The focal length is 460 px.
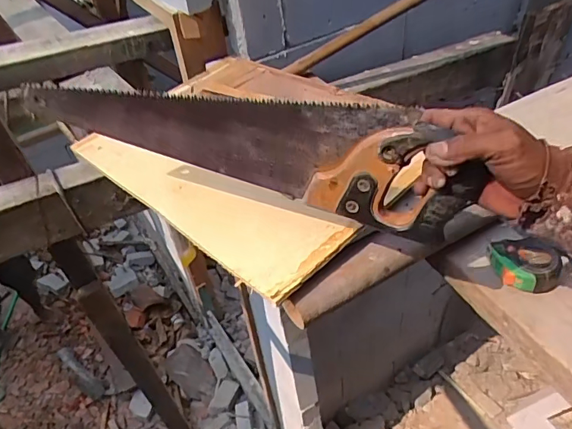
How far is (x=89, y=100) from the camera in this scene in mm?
496

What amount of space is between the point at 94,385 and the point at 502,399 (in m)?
2.186

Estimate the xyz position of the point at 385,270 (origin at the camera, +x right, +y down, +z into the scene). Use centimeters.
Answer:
(11.9, 6.8, 55.8)

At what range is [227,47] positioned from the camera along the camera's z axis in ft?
3.340

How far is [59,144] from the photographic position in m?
1.063

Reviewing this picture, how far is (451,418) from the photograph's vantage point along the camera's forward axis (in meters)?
2.282

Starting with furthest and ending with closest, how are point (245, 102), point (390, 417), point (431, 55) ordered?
point (390, 417) → point (431, 55) → point (245, 102)

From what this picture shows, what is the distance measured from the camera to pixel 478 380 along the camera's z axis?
95.22 inches

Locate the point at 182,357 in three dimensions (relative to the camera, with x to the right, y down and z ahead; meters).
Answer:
(-0.599, 0.825, 2.678)

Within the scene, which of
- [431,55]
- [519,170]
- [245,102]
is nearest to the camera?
[519,170]

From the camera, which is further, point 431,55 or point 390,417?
point 390,417

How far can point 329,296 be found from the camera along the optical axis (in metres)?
0.527

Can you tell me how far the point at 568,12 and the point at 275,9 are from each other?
1136mm

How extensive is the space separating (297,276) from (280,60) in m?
0.669

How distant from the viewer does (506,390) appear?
7.785 feet

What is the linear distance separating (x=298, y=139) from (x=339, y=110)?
0.048 m

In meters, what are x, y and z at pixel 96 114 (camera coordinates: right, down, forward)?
(-0.207, -0.108, 0.505)

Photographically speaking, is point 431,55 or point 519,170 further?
point 431,55

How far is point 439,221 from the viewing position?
0.402 metres

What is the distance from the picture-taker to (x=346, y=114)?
1.282 feet

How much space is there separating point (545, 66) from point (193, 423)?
2.311m

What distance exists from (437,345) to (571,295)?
79.40 inches
